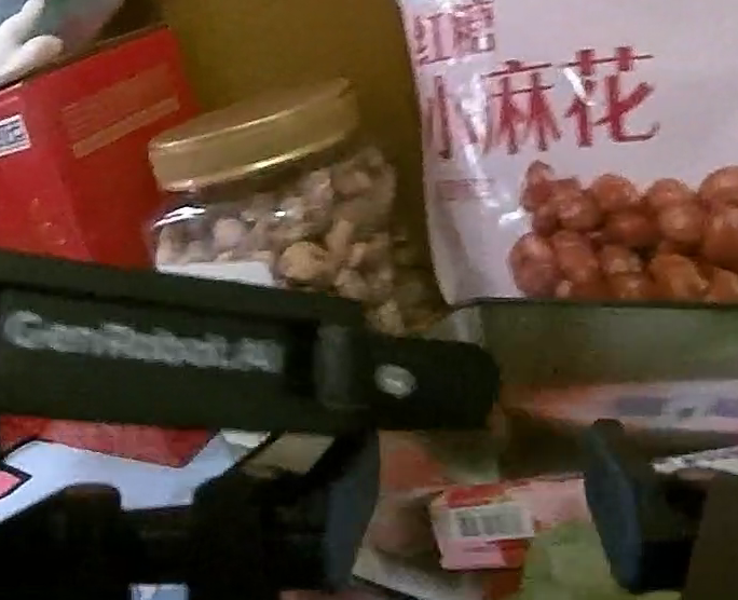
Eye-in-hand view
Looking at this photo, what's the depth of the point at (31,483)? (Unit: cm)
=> About 39.6 centimetres.
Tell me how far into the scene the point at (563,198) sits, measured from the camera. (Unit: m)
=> Somewhere near 0.262 metres.
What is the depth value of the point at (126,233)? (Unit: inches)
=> Around 14.0 inches.
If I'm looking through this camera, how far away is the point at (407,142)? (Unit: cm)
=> 35.2 centimetres from the camera.
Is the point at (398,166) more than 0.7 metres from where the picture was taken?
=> No.
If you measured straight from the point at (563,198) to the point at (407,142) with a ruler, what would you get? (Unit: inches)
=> It's about 4.3 inches.
